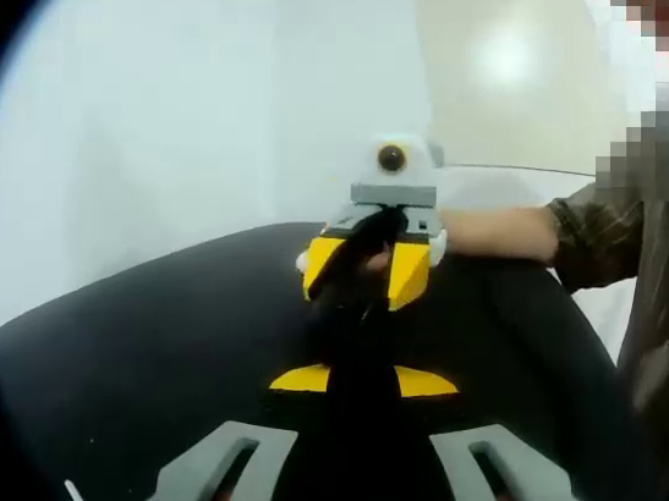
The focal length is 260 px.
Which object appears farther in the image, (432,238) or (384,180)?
(384,180)

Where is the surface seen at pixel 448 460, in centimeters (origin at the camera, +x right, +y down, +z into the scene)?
(2.6, 5.2, 4.3)

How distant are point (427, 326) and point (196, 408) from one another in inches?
6.54

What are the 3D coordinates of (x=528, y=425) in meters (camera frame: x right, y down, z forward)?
(0.086, 0.083, 0.072)

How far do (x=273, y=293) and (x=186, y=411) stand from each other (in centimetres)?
16.8

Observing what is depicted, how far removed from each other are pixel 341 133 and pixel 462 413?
0.71 m

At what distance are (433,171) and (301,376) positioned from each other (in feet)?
0.61

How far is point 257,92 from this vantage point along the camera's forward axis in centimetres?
66.7

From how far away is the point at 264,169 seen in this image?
2.457ft

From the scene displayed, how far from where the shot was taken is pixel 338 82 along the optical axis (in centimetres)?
62.4

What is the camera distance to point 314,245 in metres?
0.16

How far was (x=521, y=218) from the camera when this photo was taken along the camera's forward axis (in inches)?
10.07

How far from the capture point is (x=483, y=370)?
12.0cm

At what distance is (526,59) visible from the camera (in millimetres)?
373

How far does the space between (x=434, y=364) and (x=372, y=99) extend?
2.172 feet

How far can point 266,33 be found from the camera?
624 millimetres

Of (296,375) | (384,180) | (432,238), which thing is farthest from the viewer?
(384,180)

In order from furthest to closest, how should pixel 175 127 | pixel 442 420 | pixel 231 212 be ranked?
1. pixel 231 212
2. pixel 175 127
3. pixel 442 420

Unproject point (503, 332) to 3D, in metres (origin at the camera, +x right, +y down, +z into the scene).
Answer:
(0.119, 0.060, 0.150)

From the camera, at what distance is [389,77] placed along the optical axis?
22.04 inches

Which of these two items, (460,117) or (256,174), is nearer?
(460,117)

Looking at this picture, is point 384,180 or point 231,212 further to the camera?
point 231,212

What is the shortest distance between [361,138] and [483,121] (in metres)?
0.33
